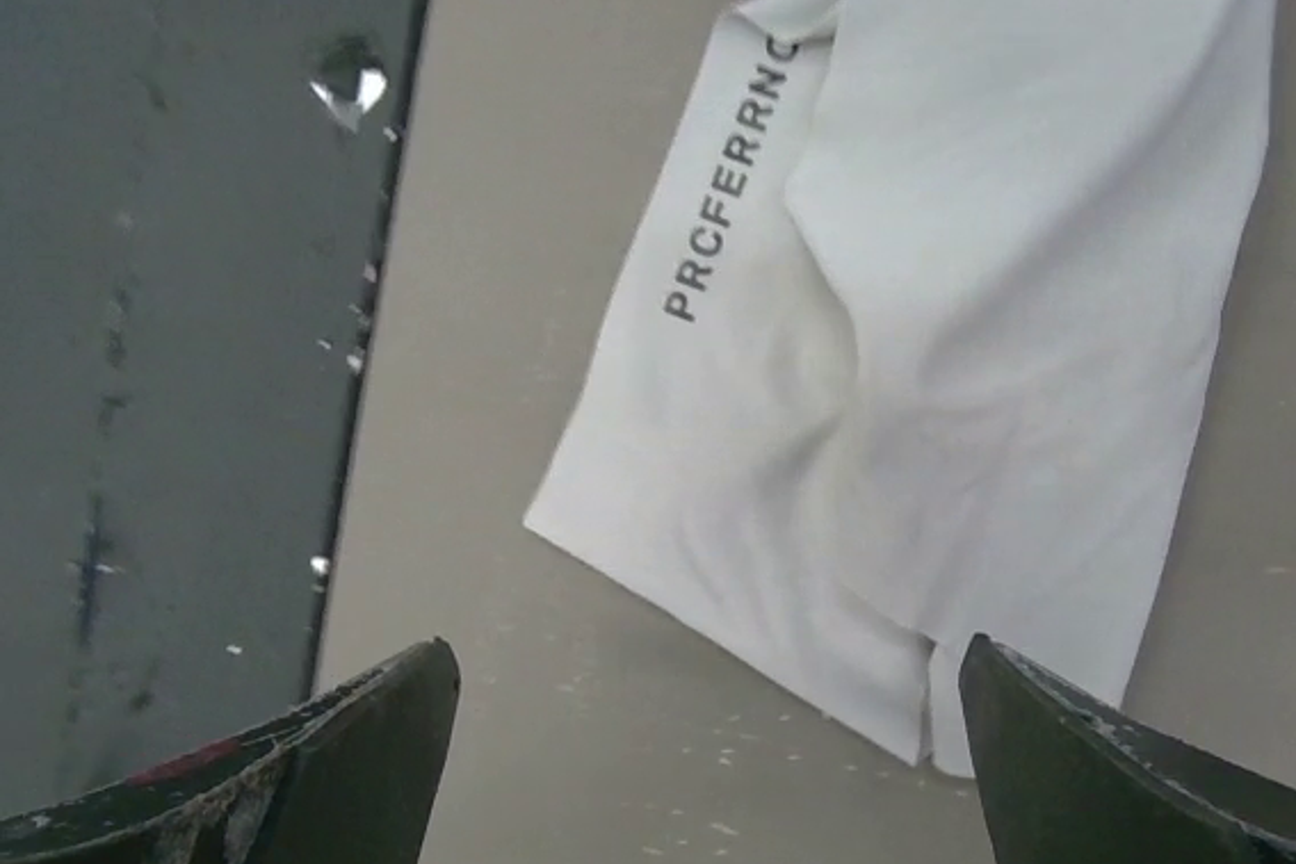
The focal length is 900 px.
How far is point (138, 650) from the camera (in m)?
0.234
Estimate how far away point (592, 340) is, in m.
0.221
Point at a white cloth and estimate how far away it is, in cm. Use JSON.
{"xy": [884, 422], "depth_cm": 21.9}
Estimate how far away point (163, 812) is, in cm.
7.9
